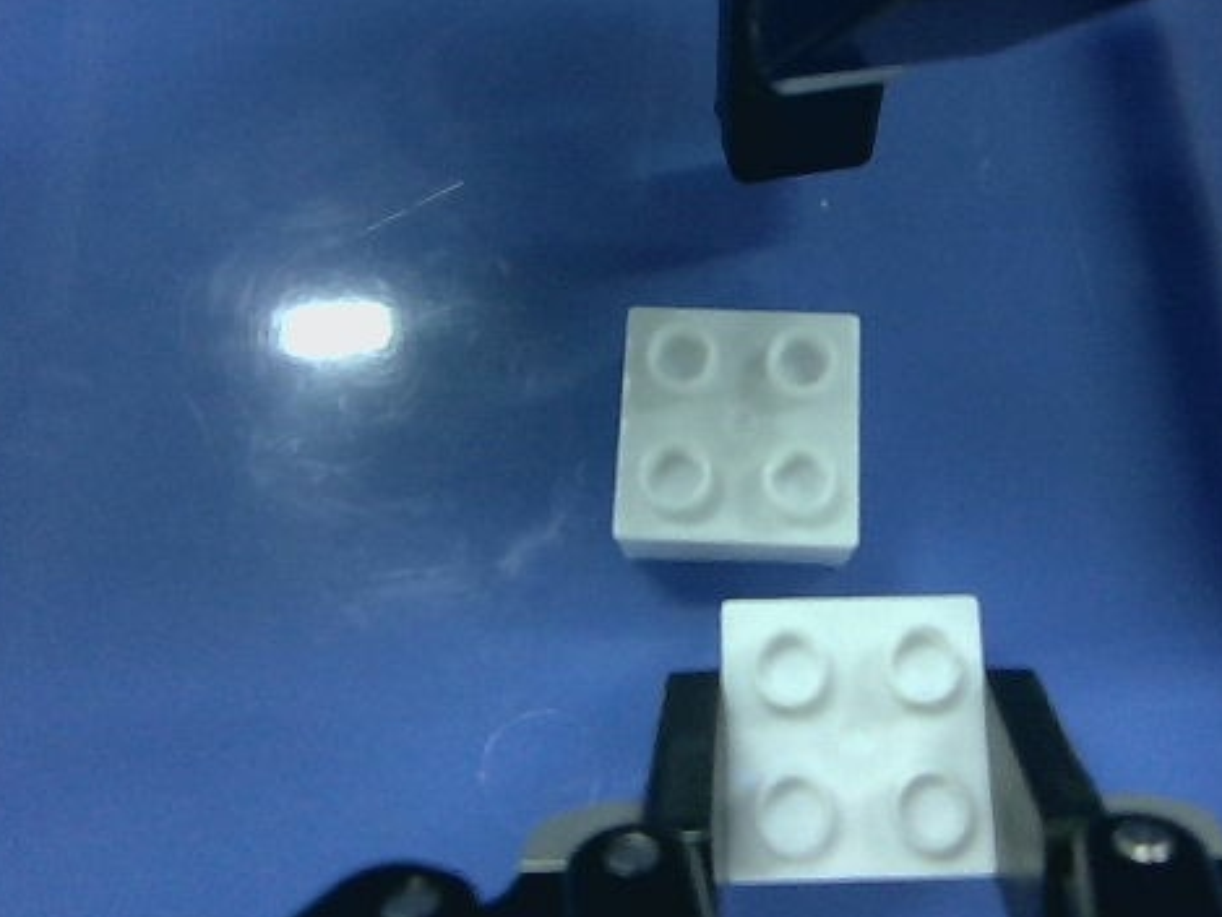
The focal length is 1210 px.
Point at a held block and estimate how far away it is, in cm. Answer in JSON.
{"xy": [855, 733], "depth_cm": 14.2}
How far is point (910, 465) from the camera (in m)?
0.18
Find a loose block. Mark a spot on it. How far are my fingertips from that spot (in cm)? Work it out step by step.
Where the fingertips would meet: pixel (850, 746), depth: about 16.0 cm
Loose block: pixel (738, 433), depth: about 16.3 cm
Ahead = object depth - fingertip depth = 16.3 - 16.0 = 0.3 cm
Right of the fingertips: about -1.5 cm
Down from the fingertips: about -4.1 cm
Total distance = sqrt(ahead^2 + right^2 + down^2) = sqrt(0.3^2 + (-1.5)^2 + (-4.1)^2) = 4.4 cm
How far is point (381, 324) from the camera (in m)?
0.19
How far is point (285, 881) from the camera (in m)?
0.16
